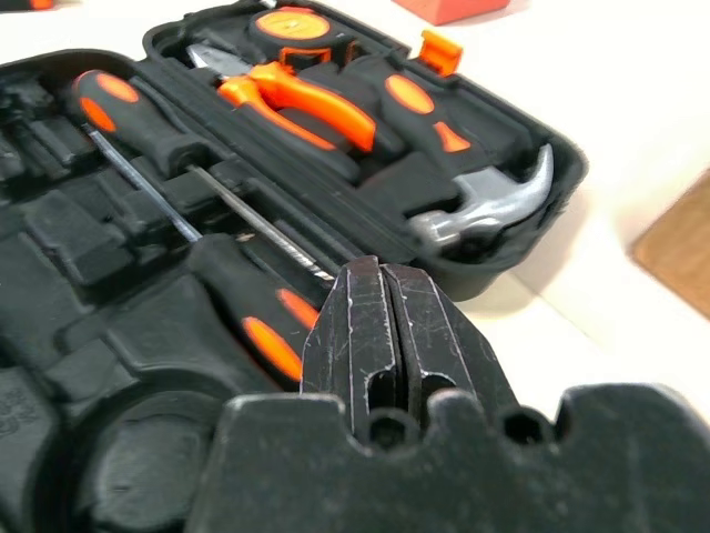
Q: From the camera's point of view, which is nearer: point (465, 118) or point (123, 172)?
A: point (123, 172)
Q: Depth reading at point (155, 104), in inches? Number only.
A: 8.8
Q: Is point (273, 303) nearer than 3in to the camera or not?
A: no
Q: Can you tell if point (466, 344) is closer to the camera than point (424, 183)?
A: yes
